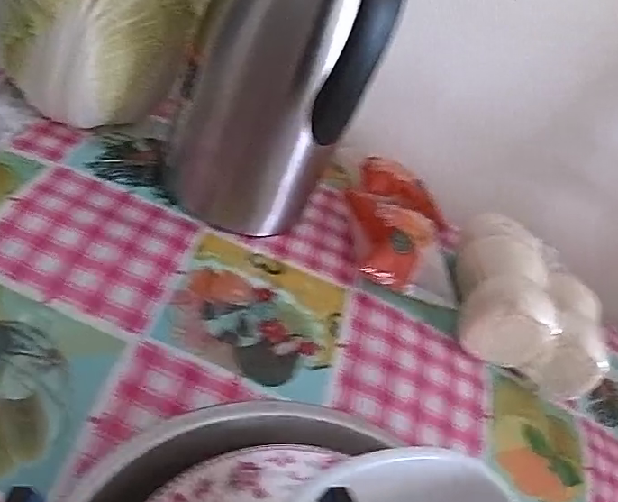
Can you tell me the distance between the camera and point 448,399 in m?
0.381

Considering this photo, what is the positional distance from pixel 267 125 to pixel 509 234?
226 mm

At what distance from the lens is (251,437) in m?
0.230

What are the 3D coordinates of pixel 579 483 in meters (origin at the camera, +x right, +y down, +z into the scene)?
(0.232, 0.171, 0.386)

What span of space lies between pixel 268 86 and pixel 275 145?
0.043m

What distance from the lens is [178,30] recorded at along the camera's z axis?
384 mm

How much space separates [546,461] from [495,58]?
14.30 inches

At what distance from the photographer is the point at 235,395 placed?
30.8 cm

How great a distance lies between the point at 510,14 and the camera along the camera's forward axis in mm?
475

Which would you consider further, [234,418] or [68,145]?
[68,145]

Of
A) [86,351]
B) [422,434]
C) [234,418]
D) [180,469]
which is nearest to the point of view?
[180,469]

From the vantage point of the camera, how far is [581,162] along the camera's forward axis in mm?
547

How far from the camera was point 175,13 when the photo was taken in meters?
0.369

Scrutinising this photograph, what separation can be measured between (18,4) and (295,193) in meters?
0.256

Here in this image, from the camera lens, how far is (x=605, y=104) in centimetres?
50.6

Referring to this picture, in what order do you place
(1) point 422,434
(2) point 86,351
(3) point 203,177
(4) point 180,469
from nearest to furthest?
(4) point 180,469 < (2) point 86,351 < (1) point 422,434 < (3) point 203,177

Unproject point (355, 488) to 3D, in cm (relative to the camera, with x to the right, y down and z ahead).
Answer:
(1.6, 6.8, 15.1)

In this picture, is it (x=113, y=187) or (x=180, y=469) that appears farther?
(x=113, y=187)

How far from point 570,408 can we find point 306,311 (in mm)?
269

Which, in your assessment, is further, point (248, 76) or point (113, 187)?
point (113, 187)

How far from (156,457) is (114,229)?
0.200m

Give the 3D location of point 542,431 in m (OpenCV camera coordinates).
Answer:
(0.197, 0.133, 0.406)

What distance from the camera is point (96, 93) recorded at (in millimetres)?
386
